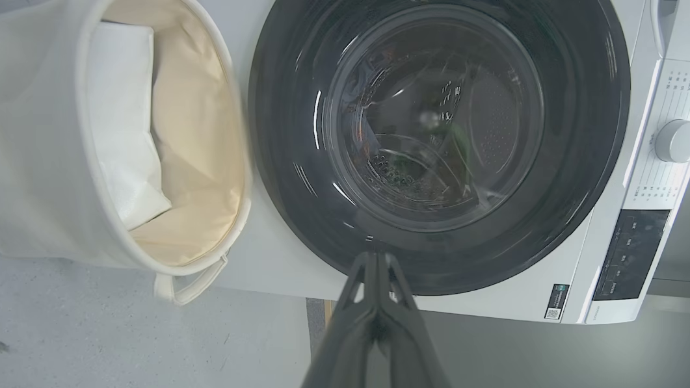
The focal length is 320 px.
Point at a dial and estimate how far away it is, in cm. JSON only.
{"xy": [679, 139], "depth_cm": 37.1}
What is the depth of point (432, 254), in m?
0.486
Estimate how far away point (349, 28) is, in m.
0.403
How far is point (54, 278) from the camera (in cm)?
41.4
